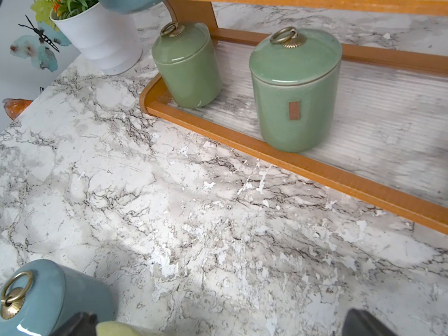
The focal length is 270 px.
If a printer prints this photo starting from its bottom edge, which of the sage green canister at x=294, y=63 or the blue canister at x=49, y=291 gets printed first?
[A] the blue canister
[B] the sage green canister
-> [A]
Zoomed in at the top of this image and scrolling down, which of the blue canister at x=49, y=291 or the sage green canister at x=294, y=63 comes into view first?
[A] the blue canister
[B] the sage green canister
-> [B]
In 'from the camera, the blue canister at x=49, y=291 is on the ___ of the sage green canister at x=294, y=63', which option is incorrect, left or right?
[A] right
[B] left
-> [A]
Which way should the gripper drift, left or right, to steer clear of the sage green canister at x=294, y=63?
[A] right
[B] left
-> [B]
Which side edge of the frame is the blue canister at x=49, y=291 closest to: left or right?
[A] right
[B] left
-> [B]
